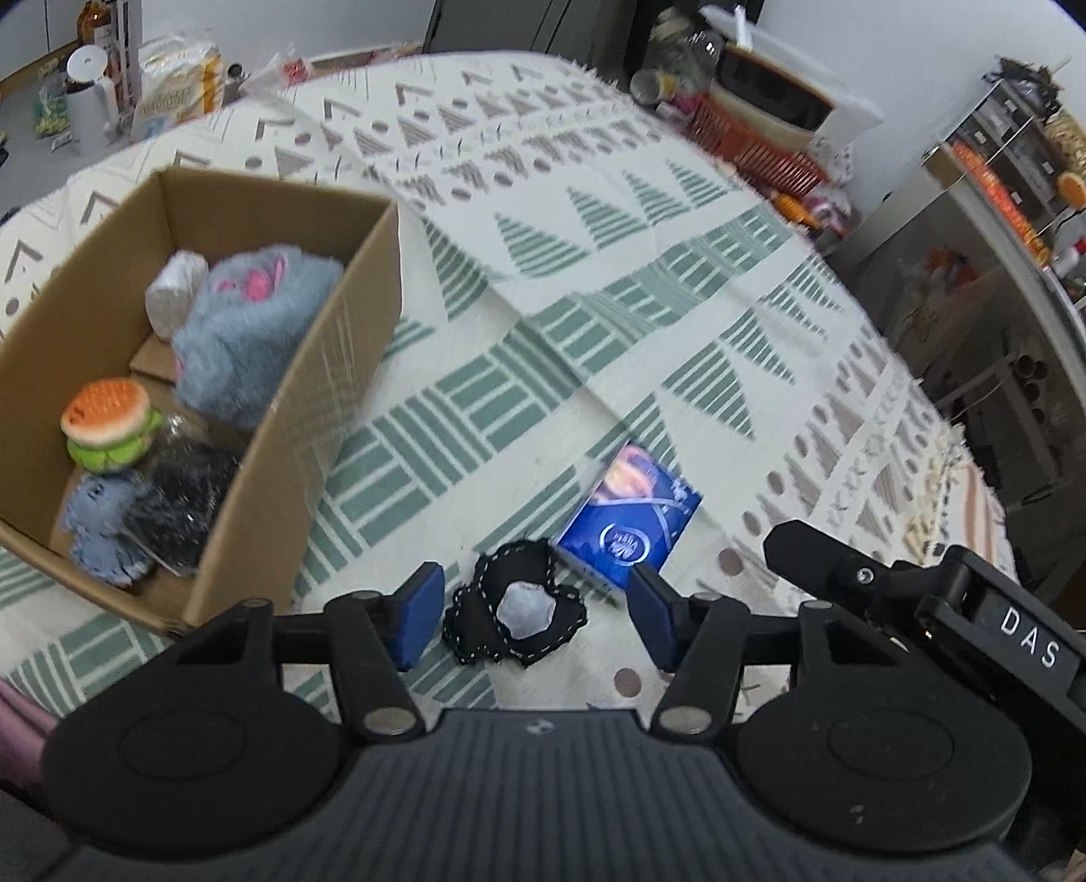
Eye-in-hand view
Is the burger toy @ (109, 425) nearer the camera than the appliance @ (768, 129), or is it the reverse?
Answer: the burger toy
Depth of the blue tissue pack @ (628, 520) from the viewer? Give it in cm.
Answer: 24.2 centimeters
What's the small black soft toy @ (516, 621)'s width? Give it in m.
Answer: 0.056 meters
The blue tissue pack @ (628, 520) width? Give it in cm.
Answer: 5.1 centimeters
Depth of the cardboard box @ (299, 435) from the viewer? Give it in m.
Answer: 0.165 meters
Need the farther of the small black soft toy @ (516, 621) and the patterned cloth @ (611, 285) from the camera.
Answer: the patterned cloth
